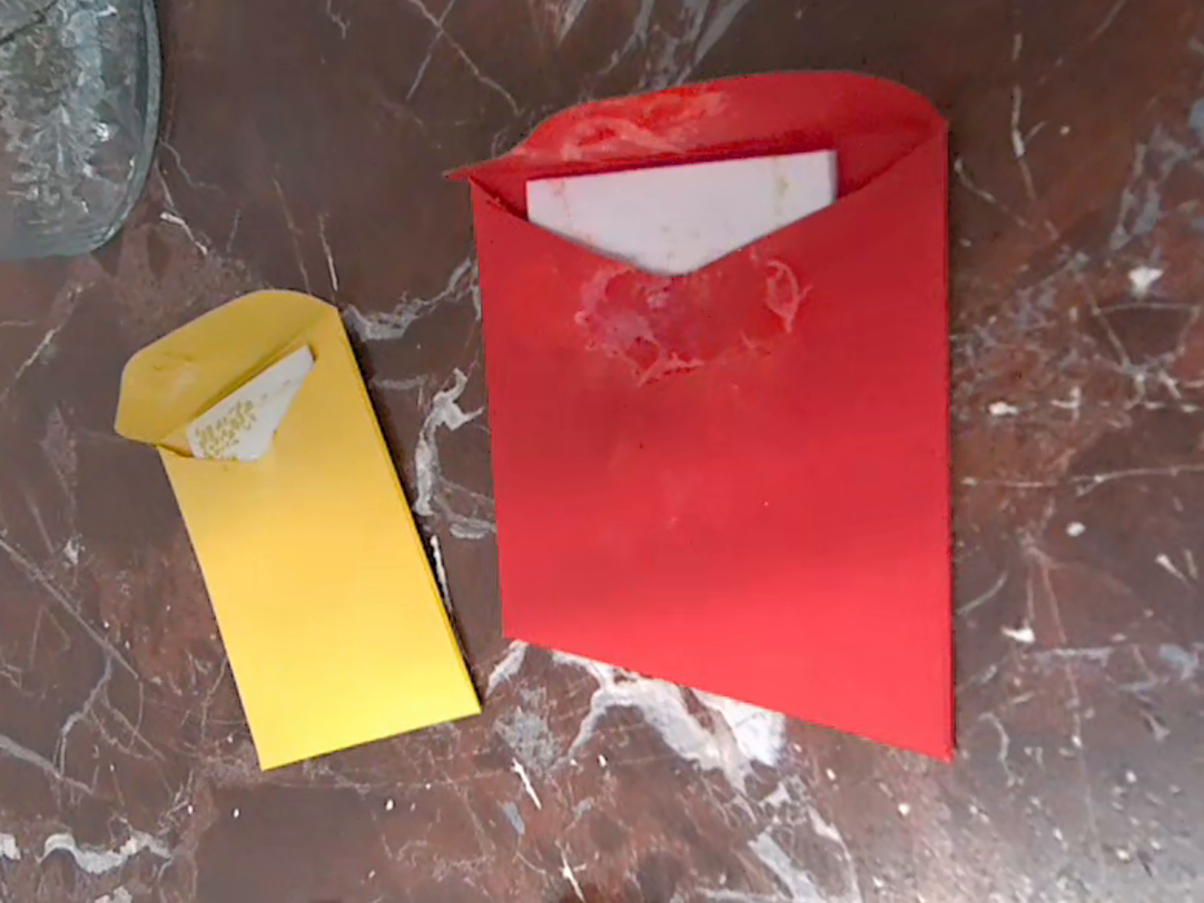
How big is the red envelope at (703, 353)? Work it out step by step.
True span ≈ 12.2 cm
Opposite edges: (700, 84), (707, 688)
Span in the image = √((707 − 700)² + (688 − 84)²) = 604 px
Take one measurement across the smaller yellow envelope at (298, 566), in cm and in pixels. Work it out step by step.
True span ≈ 12.8 cm
Opposite edges: (206, 315), (363, 742)
Span in the image = √((363 − 206)² + (742 − 315)²) = 455 px
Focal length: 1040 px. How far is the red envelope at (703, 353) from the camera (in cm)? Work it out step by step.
Depth = focal length × true span / span in the image = 1040 × 12.2 / 604 = 21.0 cm
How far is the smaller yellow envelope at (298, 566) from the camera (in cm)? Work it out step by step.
Depth = focal length × true span / span in the image = 1040 × 12.8 / 455 = 29.3 cm
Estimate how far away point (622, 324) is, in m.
0.228
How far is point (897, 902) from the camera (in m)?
0.209
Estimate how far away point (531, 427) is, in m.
0.252
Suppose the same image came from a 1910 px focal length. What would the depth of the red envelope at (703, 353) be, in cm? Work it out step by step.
Depth = focal length × true span / span in the image = 1910 × 12.2 / 604 = 38.6 cm
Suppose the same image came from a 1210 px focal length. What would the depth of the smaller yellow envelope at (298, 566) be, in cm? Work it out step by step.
Depth = focal length × true span / span in the image = 1210 × 12.8 / 455 = 34.0 cm
